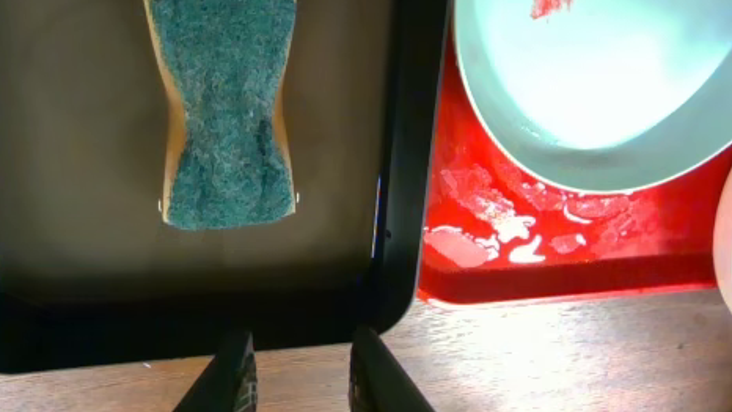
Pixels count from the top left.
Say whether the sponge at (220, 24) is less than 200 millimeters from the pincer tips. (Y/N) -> Y.
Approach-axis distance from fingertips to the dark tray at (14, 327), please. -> 94 millimeters.
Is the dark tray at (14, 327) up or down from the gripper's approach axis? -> Down.
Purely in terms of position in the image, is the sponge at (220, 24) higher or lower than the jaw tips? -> Higher.
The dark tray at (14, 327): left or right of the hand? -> Left.
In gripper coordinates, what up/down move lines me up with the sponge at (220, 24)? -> 41 millimeters up.
